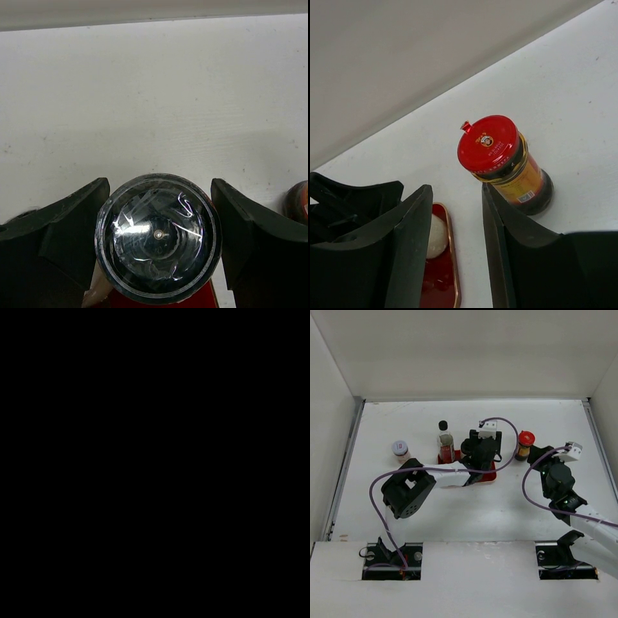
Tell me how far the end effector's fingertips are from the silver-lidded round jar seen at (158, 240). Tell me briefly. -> Distance is 0.038 meters.
